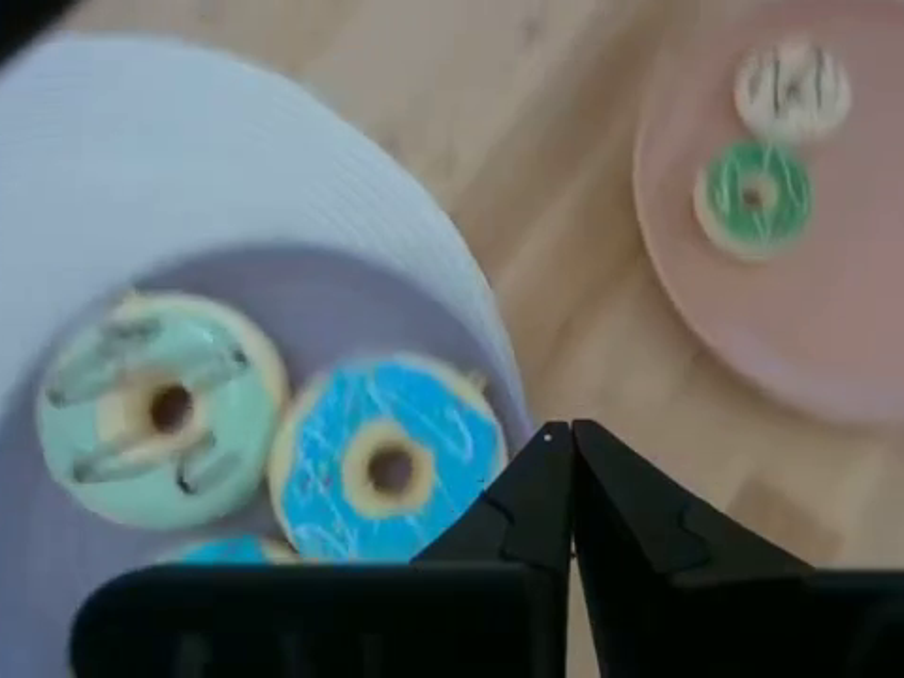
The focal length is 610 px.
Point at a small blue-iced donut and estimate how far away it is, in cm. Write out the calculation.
Position in the image: (164, 387)
Opposite edges: (124, 522), (192, 296)
Apparent span = sqrt((192 - 124)^2 + (522 - 296)^2) = 236 px
Real span ≈ 8.0 cm
Depth = focal length * real span / apparent span = 610 * 8.0 / 236 = 20.7 cm
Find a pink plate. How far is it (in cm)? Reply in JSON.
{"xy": [887, 326], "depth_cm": 26.1}
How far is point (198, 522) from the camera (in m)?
0.21
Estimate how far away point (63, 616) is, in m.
0.21
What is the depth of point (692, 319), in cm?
23.9
